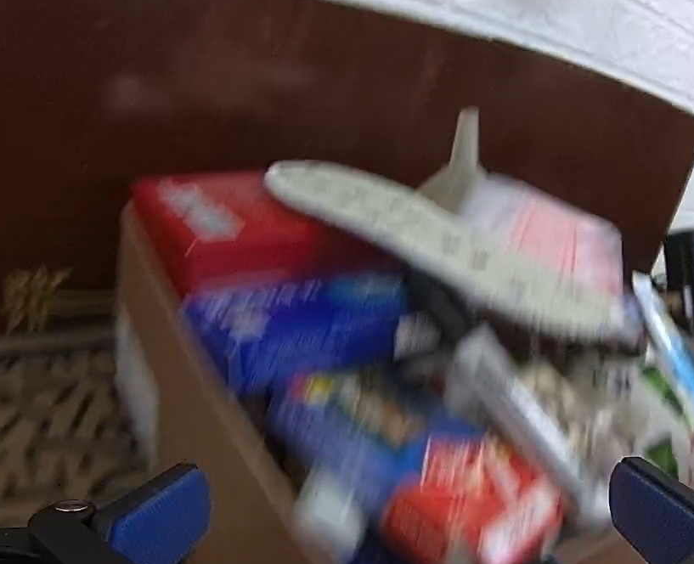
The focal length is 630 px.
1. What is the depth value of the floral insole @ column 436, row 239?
It's about 10.8 in away.
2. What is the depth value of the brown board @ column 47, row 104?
It's about 13.8 in away.
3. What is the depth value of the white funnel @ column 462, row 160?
It's about 15.7 in away.
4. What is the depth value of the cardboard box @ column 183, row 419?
It's about 10.3 in away.
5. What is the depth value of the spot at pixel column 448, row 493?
It's about 8.0 in away.
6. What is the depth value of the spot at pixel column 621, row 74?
It's about 23.9 in away.
